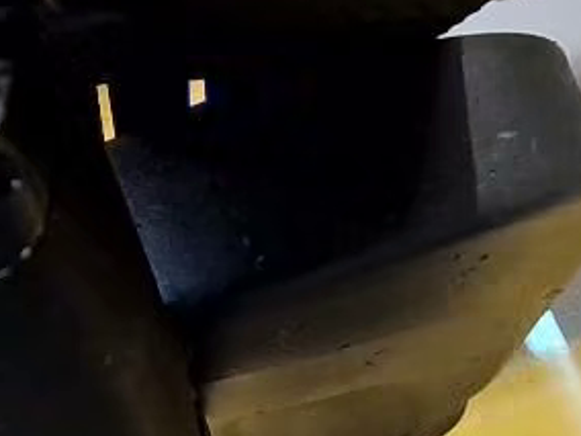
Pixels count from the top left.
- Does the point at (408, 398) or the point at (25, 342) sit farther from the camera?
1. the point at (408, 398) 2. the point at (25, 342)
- 1
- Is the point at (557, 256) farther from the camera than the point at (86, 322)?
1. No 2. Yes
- 2
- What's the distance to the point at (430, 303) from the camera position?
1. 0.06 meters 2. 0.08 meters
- 2
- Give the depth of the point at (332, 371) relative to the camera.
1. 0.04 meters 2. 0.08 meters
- 2
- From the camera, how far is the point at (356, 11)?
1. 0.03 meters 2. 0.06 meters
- 2
